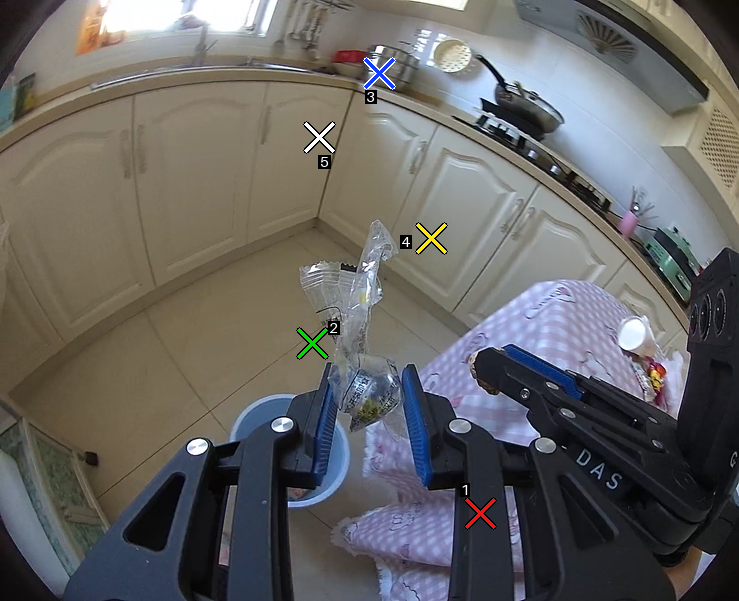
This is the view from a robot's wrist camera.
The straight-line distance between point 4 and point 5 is 61.7cm.
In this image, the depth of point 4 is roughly 110.2cm.
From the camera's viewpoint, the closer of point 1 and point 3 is point 1.
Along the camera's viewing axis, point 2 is 99.4cm out.
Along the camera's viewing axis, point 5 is 101.4cm out.
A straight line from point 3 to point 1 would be 158.9cm long.
